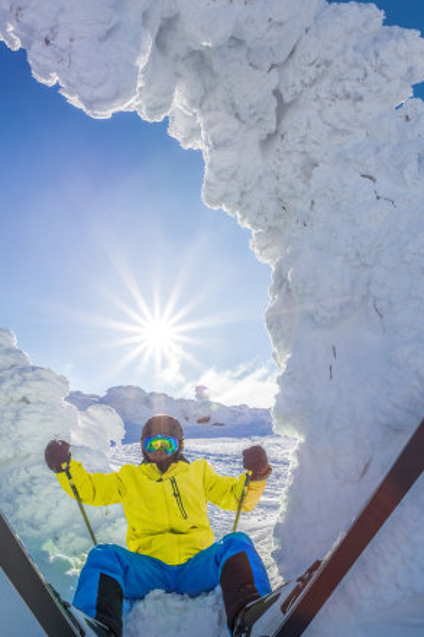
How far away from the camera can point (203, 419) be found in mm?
20917

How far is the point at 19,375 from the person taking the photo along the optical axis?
460 cm

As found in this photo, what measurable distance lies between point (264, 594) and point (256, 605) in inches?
9.3

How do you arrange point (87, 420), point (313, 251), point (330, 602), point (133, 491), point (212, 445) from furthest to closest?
1. point (212, 445)
2. point (87, 420)
3. point (313, 251)
4. point (133, 491)
5. point (330, 602)

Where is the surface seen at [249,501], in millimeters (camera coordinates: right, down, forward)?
(282, 1411, 2757)

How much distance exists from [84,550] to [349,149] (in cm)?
451

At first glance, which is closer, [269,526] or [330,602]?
[330,602]

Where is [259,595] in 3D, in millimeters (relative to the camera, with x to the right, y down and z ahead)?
(258, 1512, 1902)

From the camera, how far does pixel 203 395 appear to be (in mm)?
24925

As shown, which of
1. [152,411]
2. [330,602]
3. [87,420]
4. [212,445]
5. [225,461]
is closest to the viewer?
[330,602]

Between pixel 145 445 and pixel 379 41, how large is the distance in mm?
3885

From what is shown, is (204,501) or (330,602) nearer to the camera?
(330,602)

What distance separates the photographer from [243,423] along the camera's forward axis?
67.2 ft

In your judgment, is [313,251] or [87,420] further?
[87,420]

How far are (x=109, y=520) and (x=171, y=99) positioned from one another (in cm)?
466

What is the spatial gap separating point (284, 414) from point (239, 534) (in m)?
0.98

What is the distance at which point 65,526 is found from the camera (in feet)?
12.3

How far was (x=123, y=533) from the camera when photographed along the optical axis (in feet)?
12.3

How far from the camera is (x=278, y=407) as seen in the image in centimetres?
297

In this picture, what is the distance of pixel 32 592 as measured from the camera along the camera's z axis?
4.46 ft

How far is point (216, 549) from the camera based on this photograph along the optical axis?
2.25m

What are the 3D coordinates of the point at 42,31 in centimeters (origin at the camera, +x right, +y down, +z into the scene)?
(-153, -252, 361)

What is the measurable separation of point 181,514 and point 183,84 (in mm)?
4413
